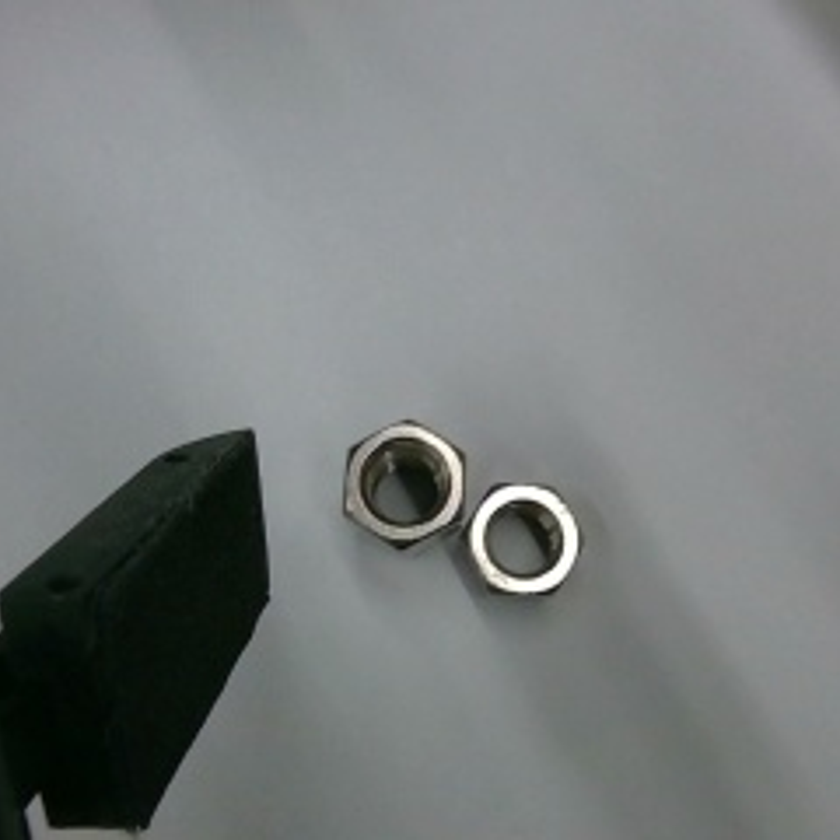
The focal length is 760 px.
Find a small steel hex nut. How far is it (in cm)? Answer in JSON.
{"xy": [407, 453], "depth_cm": 15.0}
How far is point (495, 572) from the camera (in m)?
0.145
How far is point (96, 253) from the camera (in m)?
0.163
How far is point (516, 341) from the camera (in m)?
0.166
